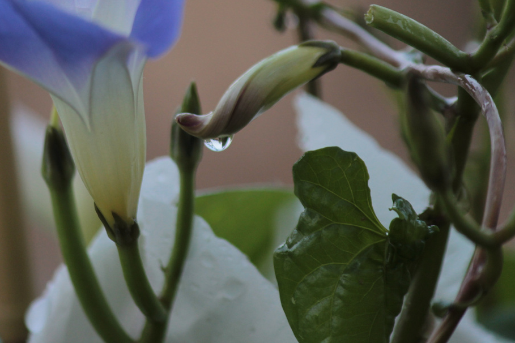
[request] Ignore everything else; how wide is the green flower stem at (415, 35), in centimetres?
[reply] 0.4 centimetres
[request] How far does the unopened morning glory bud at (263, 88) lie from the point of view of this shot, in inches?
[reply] That's 6.8 inches.
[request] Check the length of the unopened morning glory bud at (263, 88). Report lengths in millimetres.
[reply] It comes to about 24 millimetres.
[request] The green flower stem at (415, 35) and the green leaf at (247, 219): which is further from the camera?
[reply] The green leaf, I'd say.
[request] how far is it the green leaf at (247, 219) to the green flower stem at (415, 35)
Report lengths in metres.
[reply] Looks like 0.079 metres.
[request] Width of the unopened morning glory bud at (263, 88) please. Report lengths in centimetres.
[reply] Roughly 0.6 centimetres.
